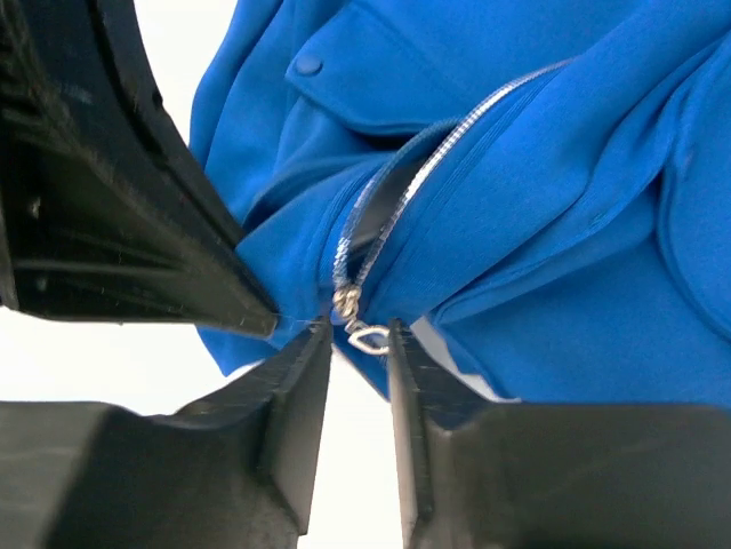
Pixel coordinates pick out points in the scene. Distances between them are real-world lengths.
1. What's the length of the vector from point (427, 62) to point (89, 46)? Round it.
Point (89, 46) lies at a distance from point (427, 62) of about 0.20 meters.
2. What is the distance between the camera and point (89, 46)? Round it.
Along the camera's viewing axis, point (89, 46) is 0.11 meters out.
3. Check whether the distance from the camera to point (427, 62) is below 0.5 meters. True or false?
True.
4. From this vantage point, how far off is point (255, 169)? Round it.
Point (255, 169) has a depth from the camera of 0.31 meters.
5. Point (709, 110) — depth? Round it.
Point (709, 110) lies at roughly 0.18 meters from the camera.
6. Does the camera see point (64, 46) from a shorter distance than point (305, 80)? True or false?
True.
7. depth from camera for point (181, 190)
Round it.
The camera's distance to point (181, 190) comes out to 0.14 meters.
